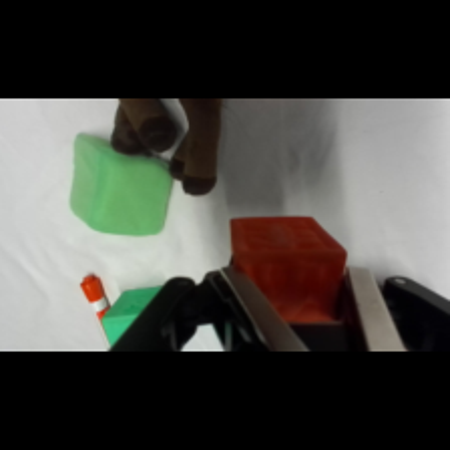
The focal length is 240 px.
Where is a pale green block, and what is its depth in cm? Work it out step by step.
Location: (113, 193)
Edges: (75, 180), (168, 198)
Size in pixels = √((168 − 75)² + (198 − 180)²) = 95 px
Actual size ≈ 8.5 cm
Depth = focal length × actual size / size in pixels = 240 × 8.5 / 95 = 21.5 cm
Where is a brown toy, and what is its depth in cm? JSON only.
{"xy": [143, 125], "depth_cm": 17.7}
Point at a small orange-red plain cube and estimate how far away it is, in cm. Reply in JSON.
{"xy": [312, 274], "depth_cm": 11.0}
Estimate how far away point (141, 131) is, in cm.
17.8
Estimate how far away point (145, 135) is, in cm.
17.7
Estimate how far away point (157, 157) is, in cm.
22.6
